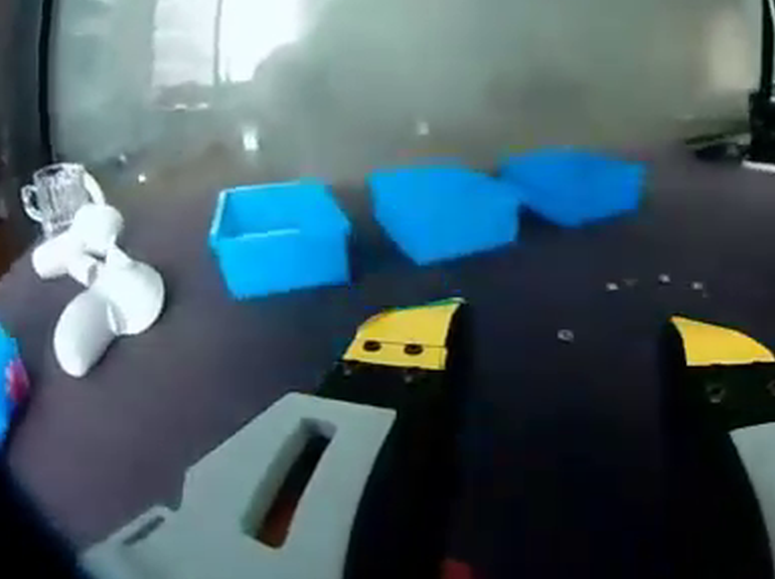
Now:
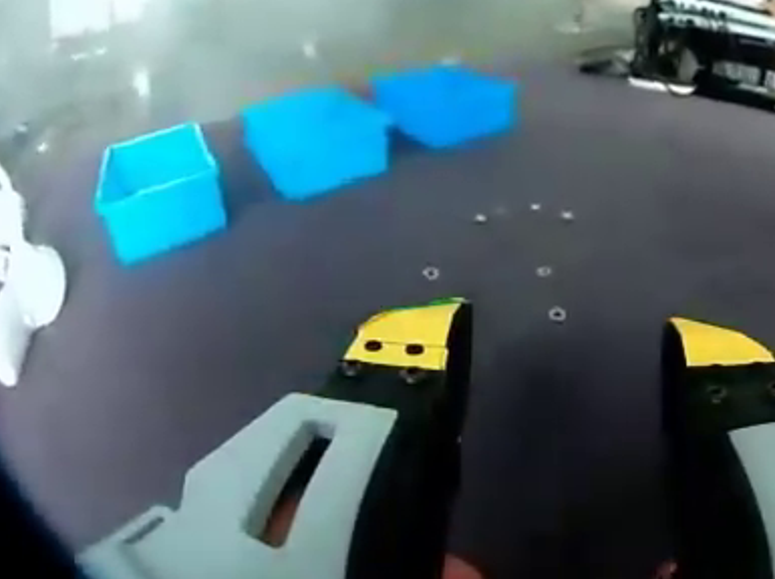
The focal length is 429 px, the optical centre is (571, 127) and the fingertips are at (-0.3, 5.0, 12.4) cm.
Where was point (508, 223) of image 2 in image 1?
[637, 291]
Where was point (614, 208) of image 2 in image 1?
[735, 279]
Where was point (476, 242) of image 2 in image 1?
[606, 308]
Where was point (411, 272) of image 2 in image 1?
[545, 334]
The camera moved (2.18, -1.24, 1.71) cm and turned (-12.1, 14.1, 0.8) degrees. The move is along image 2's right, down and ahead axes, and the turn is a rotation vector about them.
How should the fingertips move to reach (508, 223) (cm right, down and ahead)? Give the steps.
Same point in image 1: (637, 291)
Lens distortion: too large to triangulate
Estimated depth ≈ 31.3 cm
Right of the camera ≈ -4.7 cm
Down from the camera ≈ 7.2 cm
From the fingertips = (right, down, depth) - fingertips = (-4.7, 7.2, 31.3) - (-0.3, 5.0, 12.4) = (-4.4, 2.2, 18.9) cm
Between the fingers? no
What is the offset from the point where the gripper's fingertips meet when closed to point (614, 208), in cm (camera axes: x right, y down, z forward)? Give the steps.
Same point in image 1: (735, 279)
Lens distortion: too large to triangulate
Estimated depth ≈ 34.4 cm
Right of the camera ≈ 3.6 cm
Down from the camera ≈ 6.6 cm
From the fingertips = (right, down, depth) - fingertips = (3.6, 6.6, 34.4) - (-0.3, 5.0, 12.4) = (3.9, 1.6, 22.0) cm
Between the fingers? no
